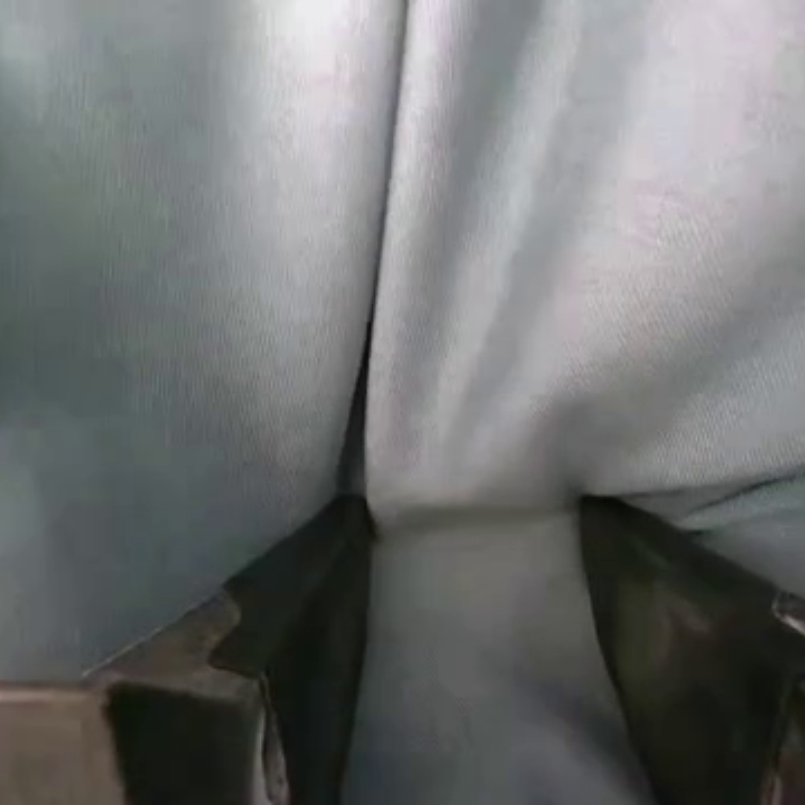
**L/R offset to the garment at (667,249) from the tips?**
22 millimeters to the right to line up with the garment at (667,249).

